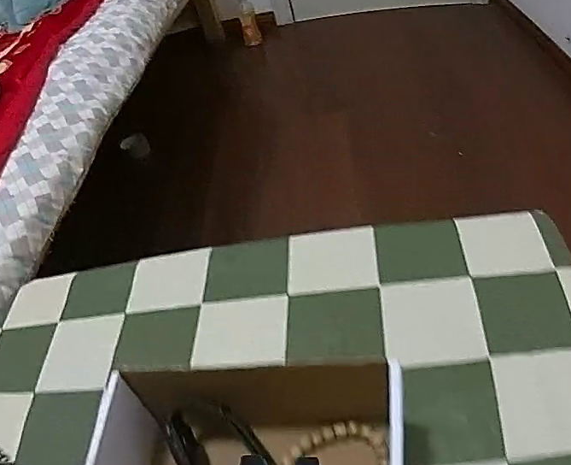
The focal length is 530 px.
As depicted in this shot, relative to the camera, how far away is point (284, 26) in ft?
7.172

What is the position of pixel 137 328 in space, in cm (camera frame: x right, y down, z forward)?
(-12.8, 8.1, 44.0)

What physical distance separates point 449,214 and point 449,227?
702mm

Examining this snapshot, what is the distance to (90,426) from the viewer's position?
372mm

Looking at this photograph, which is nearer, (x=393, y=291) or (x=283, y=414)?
(x=283, y=414)

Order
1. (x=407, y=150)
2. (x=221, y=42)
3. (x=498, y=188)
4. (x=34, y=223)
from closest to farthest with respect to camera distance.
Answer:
(x=34, y=223)
(x=498, y=188)
(x=407, y=150)
(x=221, y=42)

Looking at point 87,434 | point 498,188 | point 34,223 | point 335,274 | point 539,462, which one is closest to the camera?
point 539,462

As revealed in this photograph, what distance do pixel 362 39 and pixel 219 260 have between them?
168.5 cm

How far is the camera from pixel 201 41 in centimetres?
224.9

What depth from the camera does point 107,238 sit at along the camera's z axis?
4.277ft

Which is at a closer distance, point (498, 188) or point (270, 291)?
point (270, 291)

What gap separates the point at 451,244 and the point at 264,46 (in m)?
1.805

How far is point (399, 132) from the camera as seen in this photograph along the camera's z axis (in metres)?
1.387

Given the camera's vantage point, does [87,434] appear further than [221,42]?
No

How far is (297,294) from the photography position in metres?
0.430

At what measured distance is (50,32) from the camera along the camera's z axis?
3.921 feet

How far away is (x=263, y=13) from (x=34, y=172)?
67.35 inches

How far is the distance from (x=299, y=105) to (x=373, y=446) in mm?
1396

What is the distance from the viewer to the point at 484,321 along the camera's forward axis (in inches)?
14.66

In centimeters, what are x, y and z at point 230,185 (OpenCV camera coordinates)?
(-13.9, -12.3, 135.1)

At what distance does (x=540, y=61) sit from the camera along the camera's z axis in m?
1.614

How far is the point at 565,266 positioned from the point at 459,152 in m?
0.937

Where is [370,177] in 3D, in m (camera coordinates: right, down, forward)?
(0.205, -0.137, 1.267)
